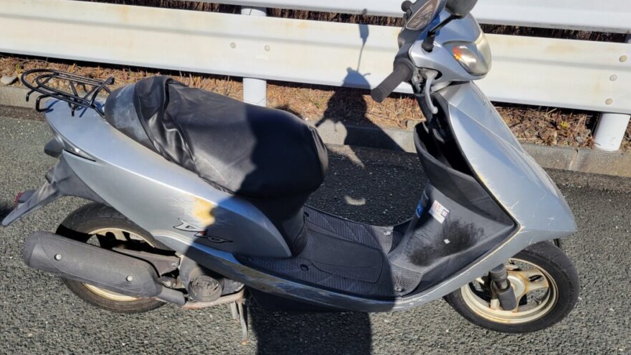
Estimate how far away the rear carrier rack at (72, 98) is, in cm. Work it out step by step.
Edge pixels: (20, 76), (113, 83)
Real size ~ 24.0 cm
Size in pixels = sqrt((113 - 20)**2 + (83 - 76)**2) = 93 px
Focal length ~ 540 px
Depth = focal length * real size / size in pixels = 540 * 24.0 / 93 = 139.4 cm
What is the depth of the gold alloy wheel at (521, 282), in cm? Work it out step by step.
Edge pixels: (447, 297), (558, 296)
Real size ~ 34.3 cm
Size in pixels = sqrt((558 - 447)**2 + (297 - 296)**2) = 111 px
Depth = focal length * real size / size in pixels = 540 * 34.3 / 111 = 166.9 cm
